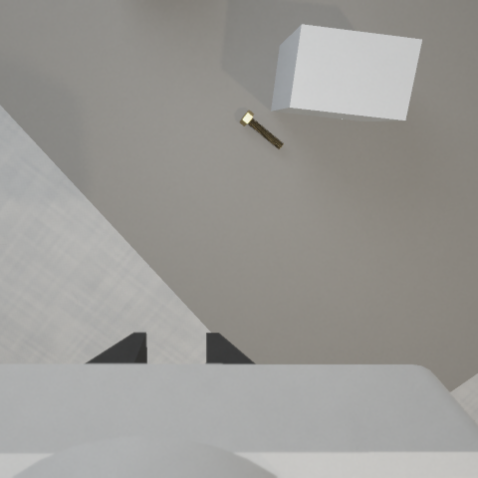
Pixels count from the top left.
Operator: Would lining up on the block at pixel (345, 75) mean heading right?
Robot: yes
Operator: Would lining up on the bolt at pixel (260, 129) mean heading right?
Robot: yes
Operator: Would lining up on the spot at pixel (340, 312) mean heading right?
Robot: yes
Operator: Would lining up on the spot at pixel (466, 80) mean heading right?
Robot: yes
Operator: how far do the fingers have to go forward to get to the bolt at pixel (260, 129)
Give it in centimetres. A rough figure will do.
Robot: 15 cm
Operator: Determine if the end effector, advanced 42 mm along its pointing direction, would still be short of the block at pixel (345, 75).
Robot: yes
